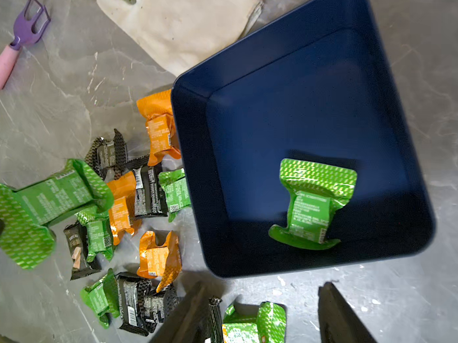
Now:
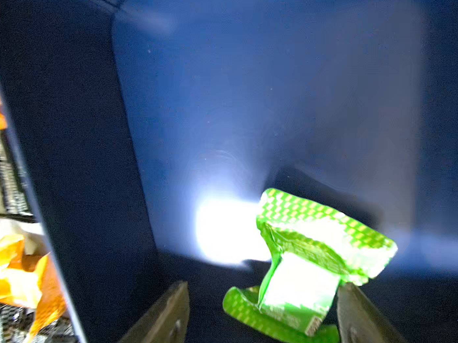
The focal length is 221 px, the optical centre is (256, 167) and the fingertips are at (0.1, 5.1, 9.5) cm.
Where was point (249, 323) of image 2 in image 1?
[285, 242]
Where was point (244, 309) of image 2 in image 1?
[281, 234]
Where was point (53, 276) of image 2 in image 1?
[173, 245]
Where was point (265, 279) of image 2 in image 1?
[289, 211]
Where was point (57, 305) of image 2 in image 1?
[173, 270]
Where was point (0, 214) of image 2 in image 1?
[148, 213]
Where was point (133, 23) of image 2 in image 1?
[214, 104]
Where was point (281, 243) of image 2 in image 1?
[295, 188]
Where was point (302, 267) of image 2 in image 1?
[308, 198]
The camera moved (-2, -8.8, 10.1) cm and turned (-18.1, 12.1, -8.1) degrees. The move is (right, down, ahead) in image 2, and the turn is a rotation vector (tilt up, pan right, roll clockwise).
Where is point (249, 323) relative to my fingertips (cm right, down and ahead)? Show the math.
In image 1: (285, 242)
Lens distortion: small
Corrected for the turn = (285, 242) rotated by (18.1, -12.1, 8.1) degrees = (232, 169)
Shift in y = 169 - 323 = -154 px
Pixels from centre = 169 - 167 = 2 px
Depth = (focal length · move down - pixels from centre · move ahead) / shift = (221 · (-8.8) - 2 · 10.1) / (-154) = (-1944.8 - 20.2) / (-154) = -1965 / (-154) = 12.8 cm
Right of the camera ≈ -0.4 cm
Down from the camera ≈ 8.5 cm
Offset = (right, down, depth) - fingertips = (-0.4, 8.5, 12.8) - (0.1, 5.1, 9.5) = (-0.5, 3.4, 3.3) cm
Would the fingertips close on that exact spot? no
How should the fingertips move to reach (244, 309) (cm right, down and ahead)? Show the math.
In image 1: (281, 234)
Lens distortion: small
Corrected for the turn = (281, 234) rotated by (18.1, -12.1, 8.1) degrees = (229, 162)
Shift in y = 162 - 309 = -147 px
Pixels from centre = 162 - 167 = -5 px
Depth = (focal length · move down - pixels from centre · move ahead) / shift = (221 · (-8.8) - (-5) · 10.1) / (-147) = (-1944.8 - (-50.5)) / (-147) = -1894.3 / (-147) = 12.9 cm
Right of the camera ≈ -0.7 cm
Down from the camera ≈ 7.7 cm
Offset = (right, down, depth) - fingertips = (-0.7, 7.7, 12.9) - (0.1, 5.1, 9.5) = (-0.8, 2.6, 3.4) cm
Would the fingertips close on that exact spot? no
